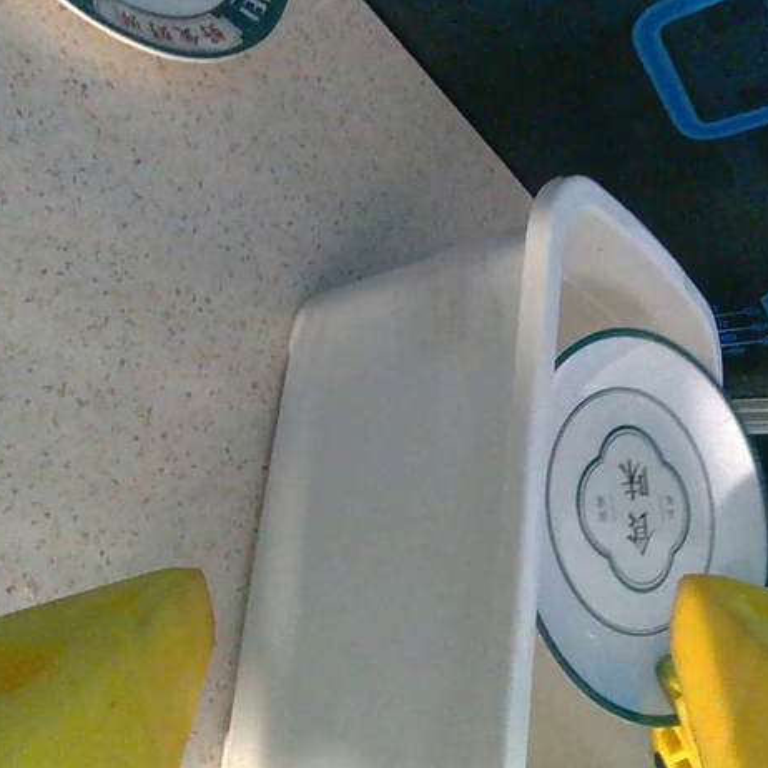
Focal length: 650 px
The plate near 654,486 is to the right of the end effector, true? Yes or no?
yes
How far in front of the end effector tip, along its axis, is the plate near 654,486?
8.3 inches
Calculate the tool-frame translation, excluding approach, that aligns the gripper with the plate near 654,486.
4.4 inches to the right; 5.4 inches down
